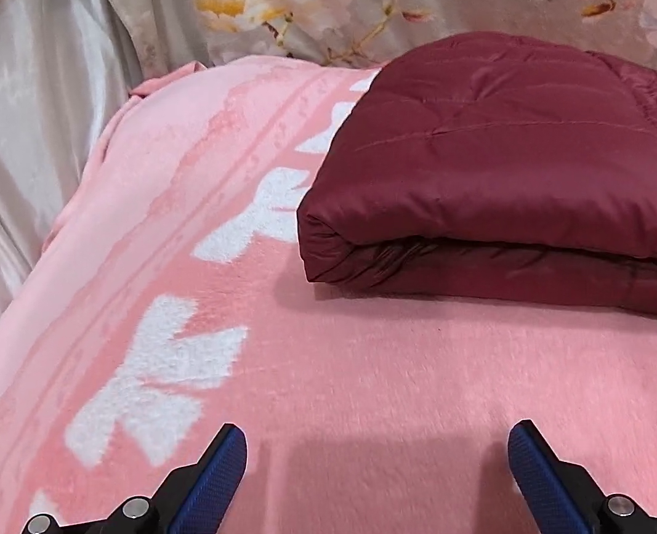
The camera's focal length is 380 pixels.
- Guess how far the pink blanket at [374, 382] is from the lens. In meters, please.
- 0.146m
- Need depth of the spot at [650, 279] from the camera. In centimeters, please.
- 11.3cm
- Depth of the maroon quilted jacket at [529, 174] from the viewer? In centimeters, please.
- 12.3cm
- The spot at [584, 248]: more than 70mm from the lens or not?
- Yes
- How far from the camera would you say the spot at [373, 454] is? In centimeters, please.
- 12.2cm
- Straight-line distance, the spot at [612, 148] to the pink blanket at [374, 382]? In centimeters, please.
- 14.0cm
